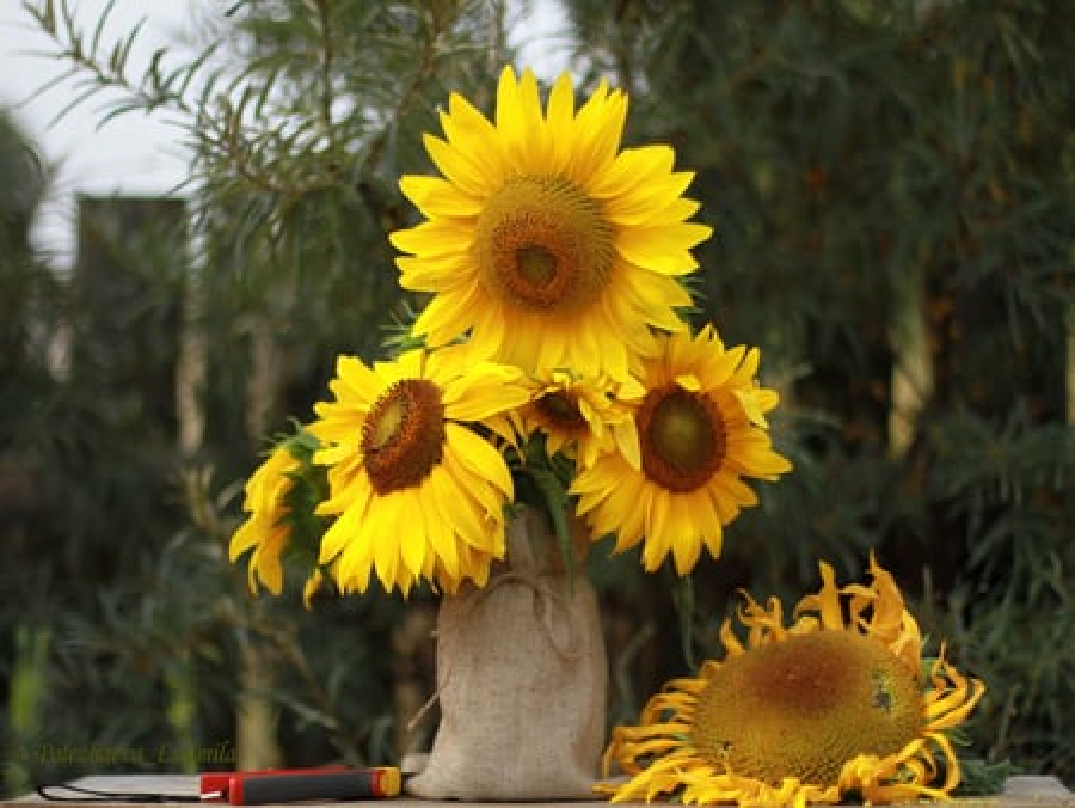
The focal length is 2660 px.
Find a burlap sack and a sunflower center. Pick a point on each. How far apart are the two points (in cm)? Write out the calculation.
Burlap sack: at (519, 682), depth ≈ 177.0 cm
Sunflower center: at (806, 708), depth ≈ 171.7 cm
Offset in the image plane ≈ 18.6 cm
Depth offset = 177.0 - 171.7 = 5.3 cm
Straight-line distance = √(offset in the image plane² + depth offset²) = √(18.6² + 5.3²) = 19.3 cm
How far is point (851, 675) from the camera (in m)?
1.74
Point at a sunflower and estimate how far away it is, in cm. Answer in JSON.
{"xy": [548, 233], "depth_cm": 173.0}
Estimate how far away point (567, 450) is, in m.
1.76
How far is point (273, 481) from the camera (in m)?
1.80
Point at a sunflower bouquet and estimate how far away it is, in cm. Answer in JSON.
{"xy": [524, 369], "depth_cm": 175.9}
